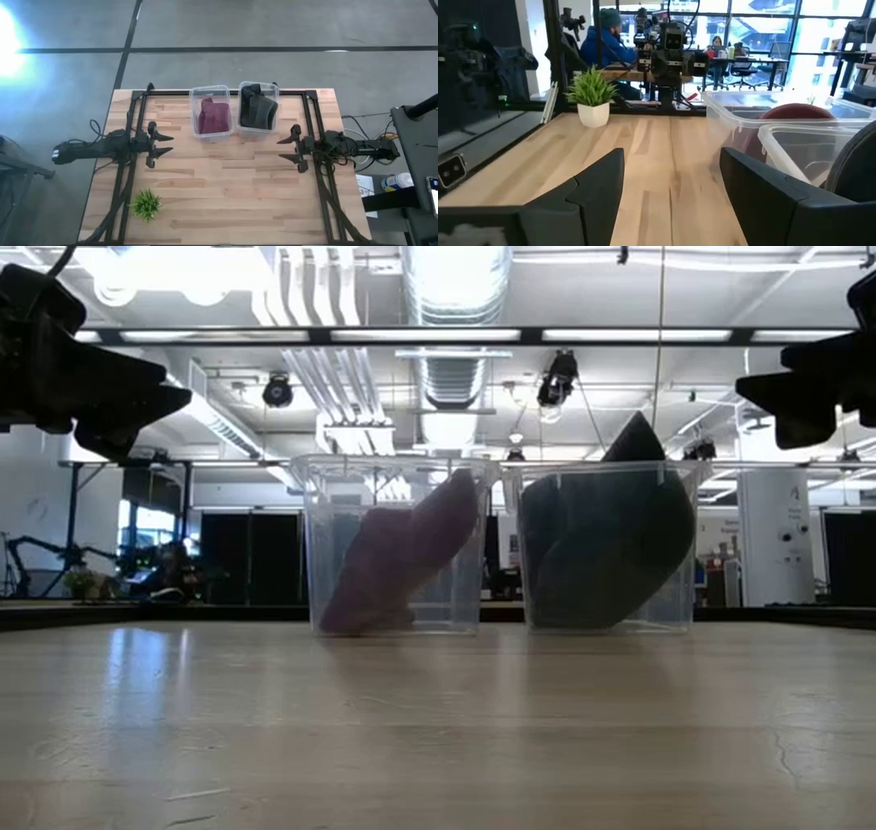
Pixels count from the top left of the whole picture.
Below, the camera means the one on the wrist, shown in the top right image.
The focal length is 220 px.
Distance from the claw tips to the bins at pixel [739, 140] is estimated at 23 cm.
